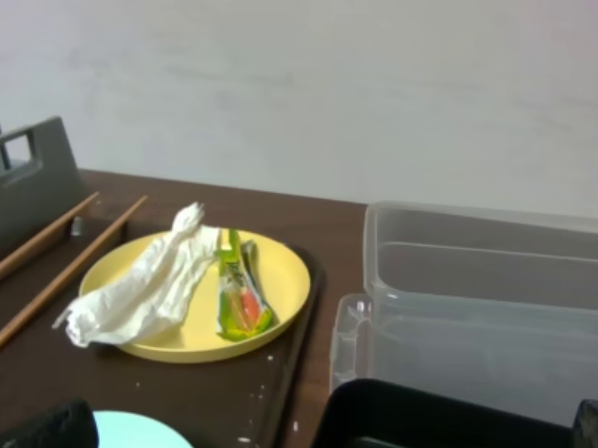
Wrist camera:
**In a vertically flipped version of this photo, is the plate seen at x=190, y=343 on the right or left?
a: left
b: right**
a

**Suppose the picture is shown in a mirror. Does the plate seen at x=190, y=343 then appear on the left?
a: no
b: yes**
a

